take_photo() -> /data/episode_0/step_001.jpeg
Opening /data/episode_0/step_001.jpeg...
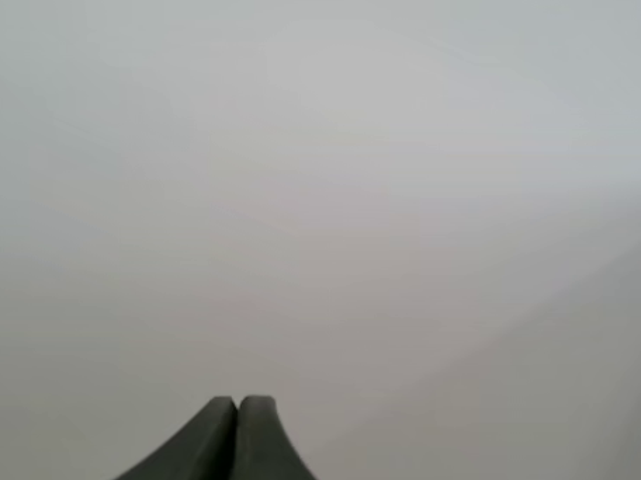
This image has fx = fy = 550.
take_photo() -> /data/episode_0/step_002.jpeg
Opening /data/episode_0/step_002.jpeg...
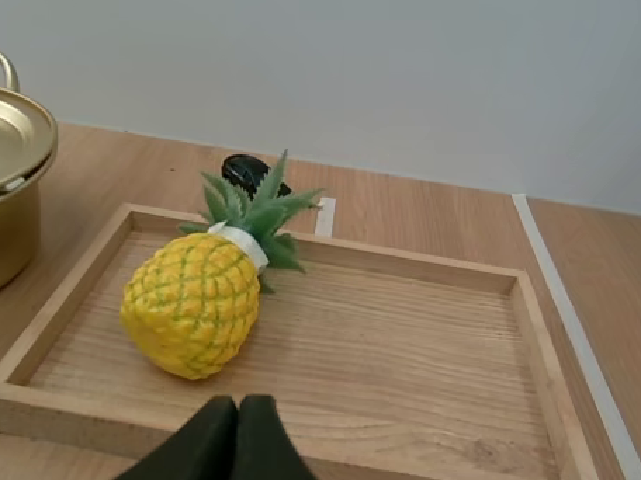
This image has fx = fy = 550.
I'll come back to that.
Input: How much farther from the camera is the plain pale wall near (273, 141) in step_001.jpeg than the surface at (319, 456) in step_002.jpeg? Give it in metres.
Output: 0.247
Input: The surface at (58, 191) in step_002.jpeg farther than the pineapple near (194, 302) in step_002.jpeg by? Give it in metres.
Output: 0.165
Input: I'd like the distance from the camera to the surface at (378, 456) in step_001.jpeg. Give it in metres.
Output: 0.475
